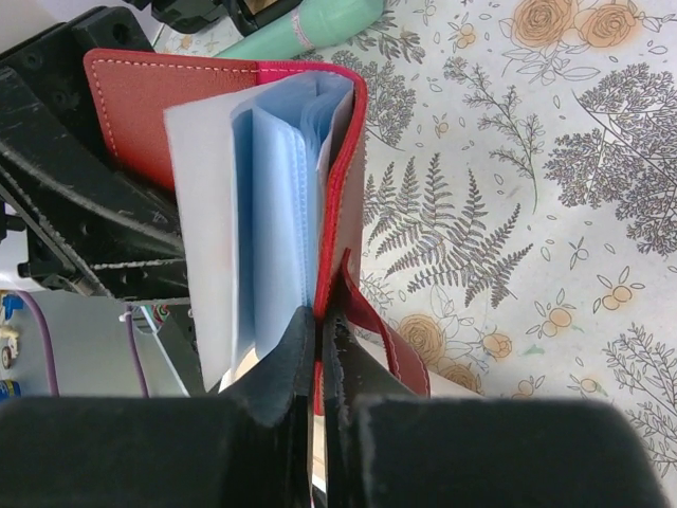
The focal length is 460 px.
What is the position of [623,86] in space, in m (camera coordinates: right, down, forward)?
(0.172, -0.101, 0.281)

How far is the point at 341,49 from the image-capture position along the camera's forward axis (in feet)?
1.312

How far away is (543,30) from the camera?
0.308 m

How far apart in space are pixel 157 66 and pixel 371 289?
0.836 feet

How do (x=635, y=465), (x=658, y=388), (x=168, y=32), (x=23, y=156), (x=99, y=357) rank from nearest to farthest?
(x=635, y=465)
(x=23, y=156)
(x=658, y=388)
(x=168, y=32)
(x=99, y=357)

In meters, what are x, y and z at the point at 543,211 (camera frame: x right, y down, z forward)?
(0.133, -0.028, 0.302)

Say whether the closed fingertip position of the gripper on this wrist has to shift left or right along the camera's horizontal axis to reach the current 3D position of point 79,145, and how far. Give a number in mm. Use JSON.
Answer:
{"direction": "left", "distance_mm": 84}

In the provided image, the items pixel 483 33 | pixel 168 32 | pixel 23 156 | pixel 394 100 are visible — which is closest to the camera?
pixel 23 156

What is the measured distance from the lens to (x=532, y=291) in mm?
302

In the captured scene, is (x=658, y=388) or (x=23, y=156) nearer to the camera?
(x=23, y=156)

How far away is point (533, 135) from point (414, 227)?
0.102 meters

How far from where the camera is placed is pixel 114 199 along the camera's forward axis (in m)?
0.160

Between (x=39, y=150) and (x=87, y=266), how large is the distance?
5.3 cm

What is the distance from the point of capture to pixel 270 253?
0.137m

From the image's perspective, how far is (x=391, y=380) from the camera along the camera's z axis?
8.3 centimetres

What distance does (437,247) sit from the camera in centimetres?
34.0

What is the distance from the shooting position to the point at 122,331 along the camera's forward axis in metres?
0.559

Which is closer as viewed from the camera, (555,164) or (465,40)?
(555,164)

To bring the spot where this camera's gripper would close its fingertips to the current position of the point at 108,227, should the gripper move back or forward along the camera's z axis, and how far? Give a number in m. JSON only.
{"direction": "forward", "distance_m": 0.035}

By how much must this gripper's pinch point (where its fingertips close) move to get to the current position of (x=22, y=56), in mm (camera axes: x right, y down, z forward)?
(-104, -89, 6)

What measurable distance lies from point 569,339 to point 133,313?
18.65 inches

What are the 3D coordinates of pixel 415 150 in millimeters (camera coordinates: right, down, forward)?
(59, -79, 355)

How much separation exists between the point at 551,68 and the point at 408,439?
1.089ft

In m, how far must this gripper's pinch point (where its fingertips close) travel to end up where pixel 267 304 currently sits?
0.018

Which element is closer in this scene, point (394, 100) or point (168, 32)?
point (394, 100)

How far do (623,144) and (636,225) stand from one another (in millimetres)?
50

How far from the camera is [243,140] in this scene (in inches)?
4.82
